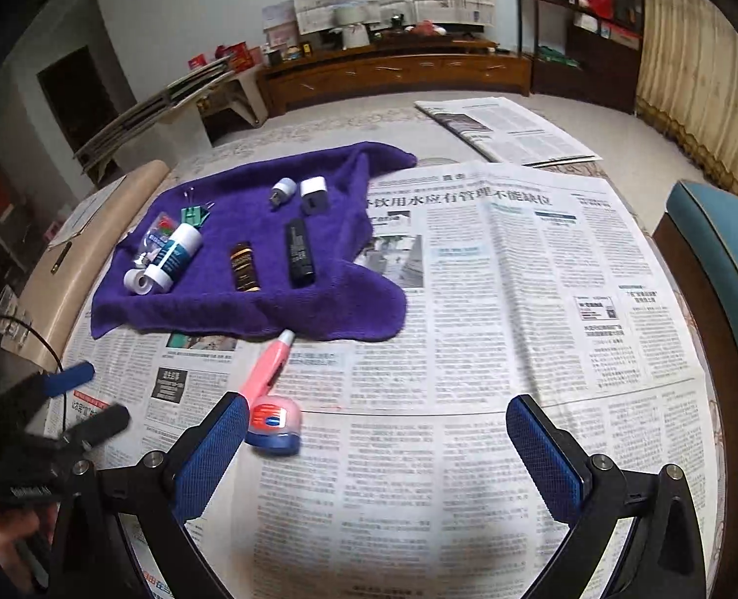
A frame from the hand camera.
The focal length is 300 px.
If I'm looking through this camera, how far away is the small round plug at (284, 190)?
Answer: 0.301 m
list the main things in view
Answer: newspapers, purple towel, small bottles and tubes, pink tube, round jar, green clip, gripper jaws, wooden cabinet
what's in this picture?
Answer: A gripper with blue-padded jaws is over a newspaper-covered table in a living room, with small items lying on and beside a purple towel.
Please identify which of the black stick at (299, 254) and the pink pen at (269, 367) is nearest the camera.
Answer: the pink pen
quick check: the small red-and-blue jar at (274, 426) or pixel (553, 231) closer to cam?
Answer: the small red-and-blue jar at (274, 426)
